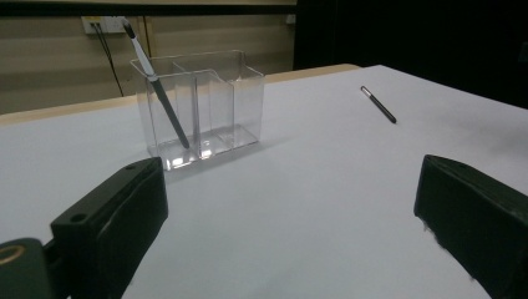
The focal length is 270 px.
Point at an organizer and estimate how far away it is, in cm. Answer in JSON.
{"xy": [213, 86], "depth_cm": 26.6}
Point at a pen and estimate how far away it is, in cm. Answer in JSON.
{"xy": [367, 92], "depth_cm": 51.3}
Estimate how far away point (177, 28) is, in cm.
142.9
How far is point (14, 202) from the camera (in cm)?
23.4
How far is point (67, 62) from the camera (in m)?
1.19
